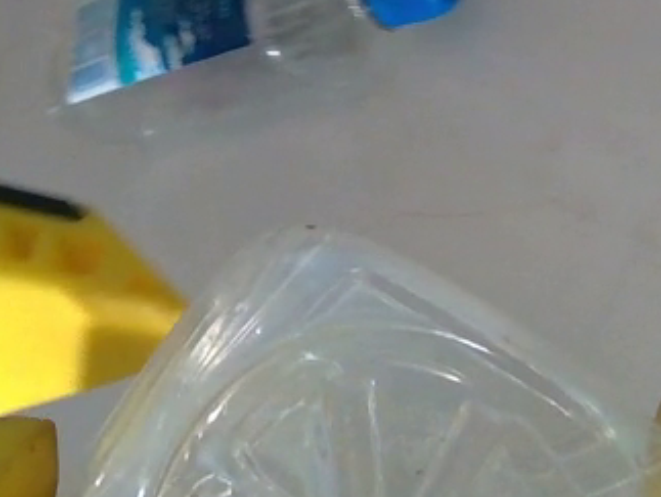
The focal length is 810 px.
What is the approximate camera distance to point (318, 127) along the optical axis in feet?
0.947

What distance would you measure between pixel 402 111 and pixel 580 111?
2.41 inches

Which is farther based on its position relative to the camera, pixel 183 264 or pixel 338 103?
pixel 183 264

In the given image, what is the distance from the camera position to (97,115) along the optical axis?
305 mm

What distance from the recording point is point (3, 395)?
0.189 m

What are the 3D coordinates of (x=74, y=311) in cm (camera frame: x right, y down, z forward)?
(-5.3, 1.3, 16.9)

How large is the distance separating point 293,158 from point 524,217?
92 millimetres

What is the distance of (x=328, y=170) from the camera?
0.284 meters

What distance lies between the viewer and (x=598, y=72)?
0.232 metres

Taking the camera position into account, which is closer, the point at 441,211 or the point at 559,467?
the point at 559,467

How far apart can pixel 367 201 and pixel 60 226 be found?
0.120 m

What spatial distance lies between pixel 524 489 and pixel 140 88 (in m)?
0.232

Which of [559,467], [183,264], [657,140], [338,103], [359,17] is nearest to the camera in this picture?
[559,467]

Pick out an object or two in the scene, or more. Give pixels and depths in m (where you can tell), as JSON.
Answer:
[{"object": "clear bottle", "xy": [381, 487]}, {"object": "blue-capped bottle", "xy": [267, 13], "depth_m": 0.241}]

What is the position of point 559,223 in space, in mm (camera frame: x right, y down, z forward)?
(66, -7, 234)

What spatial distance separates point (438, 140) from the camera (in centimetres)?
26.0

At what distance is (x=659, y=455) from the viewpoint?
0.081 metres

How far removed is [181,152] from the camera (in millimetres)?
327
